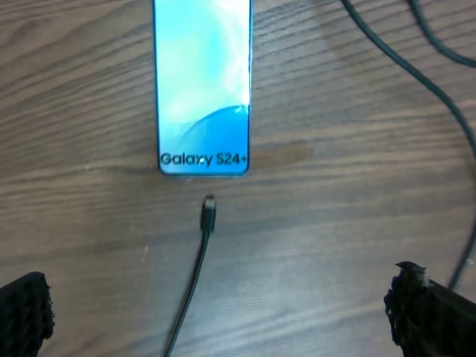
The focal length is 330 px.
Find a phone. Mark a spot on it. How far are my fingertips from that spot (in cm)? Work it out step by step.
Where the fingertips would meet: at (206, 291), depth: about 9.5 cm
Phone: at (203, 15), depth: about 25.0 cm
Ahead = object depth - fingertip depth = 25.0 - 9.5 = 15.5 cm
Right of the fingertips: about -0.4 cm
Down from the fingertips: about -15.2 cm
Straight-line distance = sqrt(ahead^2 + right^2 + down^2) = sqrt(15.5^2 + (-0.4)^2 + (-15.2)^2) = 21.7 cm
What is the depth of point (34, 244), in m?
0.300
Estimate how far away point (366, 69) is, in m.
0.262
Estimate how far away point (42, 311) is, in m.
0.093
